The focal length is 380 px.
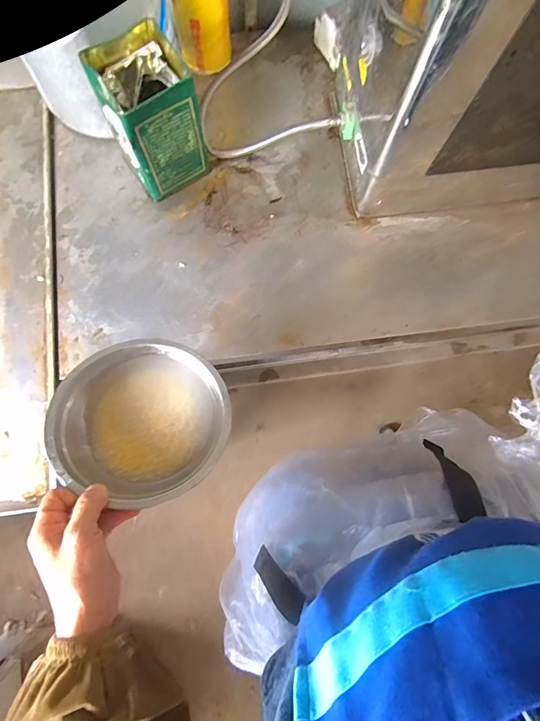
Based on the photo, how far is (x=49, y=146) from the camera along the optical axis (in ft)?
2.05

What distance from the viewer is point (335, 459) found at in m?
0.66

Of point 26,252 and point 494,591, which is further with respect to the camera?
point 26,252

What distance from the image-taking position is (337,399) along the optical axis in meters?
1.26

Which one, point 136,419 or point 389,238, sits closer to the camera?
point 136,419

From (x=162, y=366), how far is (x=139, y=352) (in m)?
0.03

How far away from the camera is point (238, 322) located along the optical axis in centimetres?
58.2

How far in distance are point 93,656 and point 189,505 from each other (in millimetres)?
1086

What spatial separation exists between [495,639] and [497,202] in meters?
0.64

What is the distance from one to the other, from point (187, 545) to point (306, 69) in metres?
1.33

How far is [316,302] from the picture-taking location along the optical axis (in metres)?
0.59

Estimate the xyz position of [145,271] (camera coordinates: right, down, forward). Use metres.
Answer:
(-0.194, -0.138, 0.593)

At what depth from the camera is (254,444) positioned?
1367 mm

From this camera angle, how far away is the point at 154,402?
1.462 ft

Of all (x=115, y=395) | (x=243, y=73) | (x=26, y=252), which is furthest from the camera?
(x=243, y=73)

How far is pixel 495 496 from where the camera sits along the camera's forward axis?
1.394 ft

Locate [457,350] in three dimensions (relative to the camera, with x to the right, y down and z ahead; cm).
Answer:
(60.2, -3.2, 122.7)

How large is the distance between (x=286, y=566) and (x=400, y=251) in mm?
487

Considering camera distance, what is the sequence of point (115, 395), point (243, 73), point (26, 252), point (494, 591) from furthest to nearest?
point (243, 73)
point (26, 252)
point (115, 395)
point (494, 591)

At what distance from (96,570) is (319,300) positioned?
1.451ft

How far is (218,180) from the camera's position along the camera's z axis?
2.066 feet

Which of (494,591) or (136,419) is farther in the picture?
(136,419)

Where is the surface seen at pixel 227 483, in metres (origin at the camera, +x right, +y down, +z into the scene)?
(-0.151, 0.433, 1.345)
